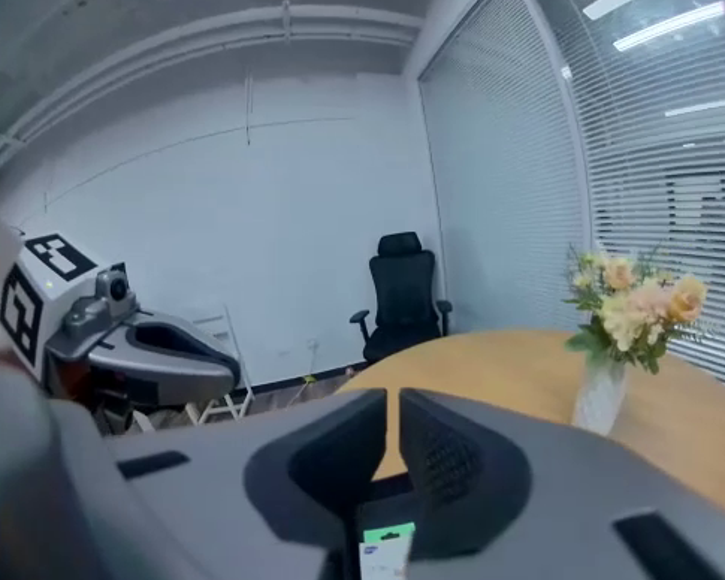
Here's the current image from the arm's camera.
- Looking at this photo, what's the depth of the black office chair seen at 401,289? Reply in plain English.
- It's roughly 1.65 meters from the lens.
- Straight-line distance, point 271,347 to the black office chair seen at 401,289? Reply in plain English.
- Around 1.11 meters, point to point.
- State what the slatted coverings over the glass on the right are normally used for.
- Controlling light and privacy
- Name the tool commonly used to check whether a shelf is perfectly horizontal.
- A spirit level
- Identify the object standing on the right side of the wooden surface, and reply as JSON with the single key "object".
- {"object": "vase of flowers"}
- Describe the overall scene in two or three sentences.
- This is an indoor room, probably an office, with plain white walls and a large window or glass partition covered by blinds on the right. A round-edged wooden table holds a white vase of flowers, and a black office chair sits near the far corner. Gray gripper jaws fill the foreground, and another gripper-like device with black-and-white square markers is on the left.
